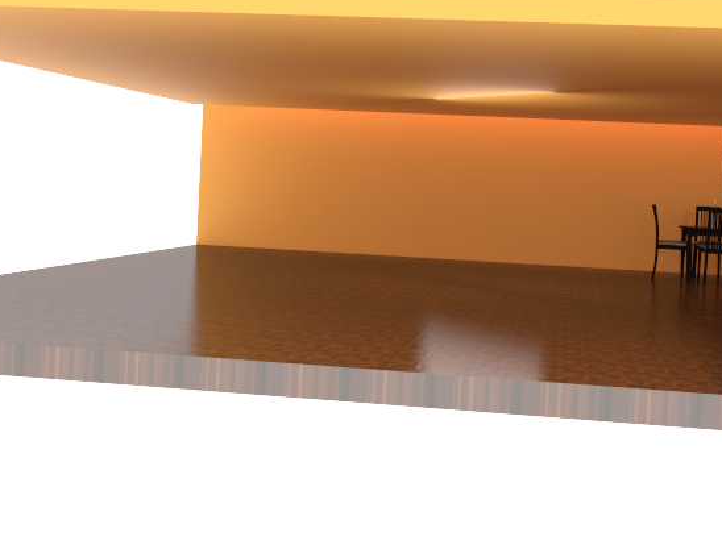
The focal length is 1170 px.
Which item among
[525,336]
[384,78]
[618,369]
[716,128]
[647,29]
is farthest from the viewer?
[716,128]

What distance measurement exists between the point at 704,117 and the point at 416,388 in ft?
23.4

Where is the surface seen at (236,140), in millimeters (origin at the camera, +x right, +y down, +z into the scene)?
(-1537, -1612, 14415)

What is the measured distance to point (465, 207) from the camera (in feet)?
45.9

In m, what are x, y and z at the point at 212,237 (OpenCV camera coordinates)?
(-1.83, -0.41, 14.55)

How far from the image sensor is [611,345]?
7.00 meters

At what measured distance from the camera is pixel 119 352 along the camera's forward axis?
5.95 meters

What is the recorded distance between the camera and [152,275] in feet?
33.2

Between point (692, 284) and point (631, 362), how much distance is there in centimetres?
589

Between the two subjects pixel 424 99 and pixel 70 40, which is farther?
pixel 424 99

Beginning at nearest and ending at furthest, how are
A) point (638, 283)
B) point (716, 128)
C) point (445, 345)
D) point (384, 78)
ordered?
point (445, 345)
point (384, 78)
point (638, 283)
point (716, 128)

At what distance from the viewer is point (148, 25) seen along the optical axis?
6.44 metres

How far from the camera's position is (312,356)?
6.07 meters

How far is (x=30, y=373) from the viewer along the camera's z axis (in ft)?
19.8

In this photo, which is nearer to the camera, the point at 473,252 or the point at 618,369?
the point at 618,369

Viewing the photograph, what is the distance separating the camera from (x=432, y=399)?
18.7 feet

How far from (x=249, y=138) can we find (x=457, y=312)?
261 inches

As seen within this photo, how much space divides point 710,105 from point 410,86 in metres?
2.70

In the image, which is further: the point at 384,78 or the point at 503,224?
the point at 503,224

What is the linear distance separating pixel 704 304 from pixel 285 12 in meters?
5.52

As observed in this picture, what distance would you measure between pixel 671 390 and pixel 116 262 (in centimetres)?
695

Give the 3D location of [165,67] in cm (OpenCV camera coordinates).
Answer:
(-153, -159, 912)

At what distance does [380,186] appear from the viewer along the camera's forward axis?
14.1m
